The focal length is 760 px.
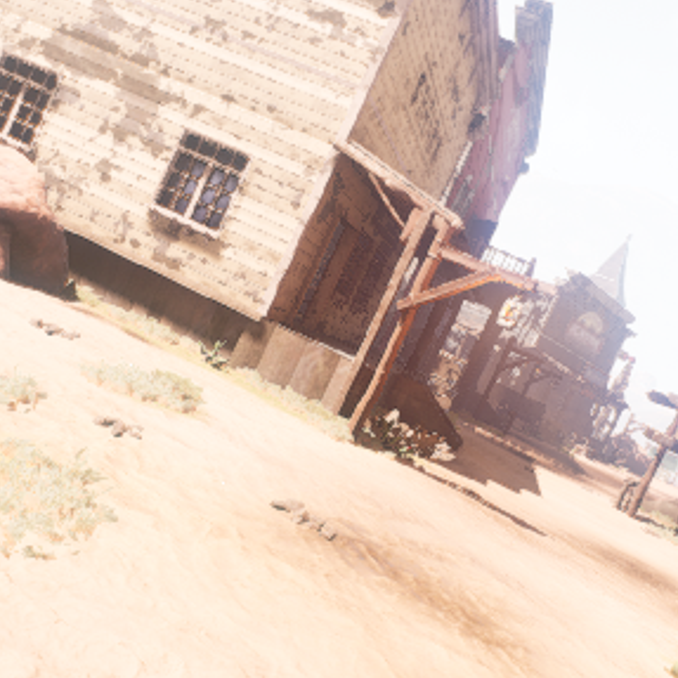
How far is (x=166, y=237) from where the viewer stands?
42.7 feet

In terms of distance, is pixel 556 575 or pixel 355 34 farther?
pixel 355 34

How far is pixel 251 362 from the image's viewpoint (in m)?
12.5

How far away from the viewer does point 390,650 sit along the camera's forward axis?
4.29 meters

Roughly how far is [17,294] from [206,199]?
1381 cm

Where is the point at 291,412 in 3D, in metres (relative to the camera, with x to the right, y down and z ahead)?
(-0.70, 1.08, 11.00)

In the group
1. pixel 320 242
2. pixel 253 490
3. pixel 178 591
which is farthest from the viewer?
pixel 320 242

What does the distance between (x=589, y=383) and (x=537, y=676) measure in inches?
1559

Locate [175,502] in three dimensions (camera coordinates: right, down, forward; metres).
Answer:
(-1.12, 1.12, 5.13)

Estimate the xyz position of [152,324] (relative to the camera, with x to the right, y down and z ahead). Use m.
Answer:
(-3.04, -0.22, 12.23)

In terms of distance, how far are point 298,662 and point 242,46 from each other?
37.6ft

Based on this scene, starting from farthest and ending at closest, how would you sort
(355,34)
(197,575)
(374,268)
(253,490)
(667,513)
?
1. (667,513)
2. (374,268)
3. (355,34)
4. (253,490)
5. (197,575)

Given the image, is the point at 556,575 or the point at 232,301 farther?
the point at 232,301

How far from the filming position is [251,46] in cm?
1289

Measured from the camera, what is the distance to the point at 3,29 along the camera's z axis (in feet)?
46.0

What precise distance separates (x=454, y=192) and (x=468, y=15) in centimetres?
854

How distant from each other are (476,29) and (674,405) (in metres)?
10.1

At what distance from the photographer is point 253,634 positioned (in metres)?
3.72

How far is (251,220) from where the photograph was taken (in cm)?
1270

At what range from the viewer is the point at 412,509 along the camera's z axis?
8353 mm

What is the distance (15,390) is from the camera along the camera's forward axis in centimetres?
556

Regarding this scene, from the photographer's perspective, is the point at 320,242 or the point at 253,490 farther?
the point at 320,242

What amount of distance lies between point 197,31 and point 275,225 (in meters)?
3.71
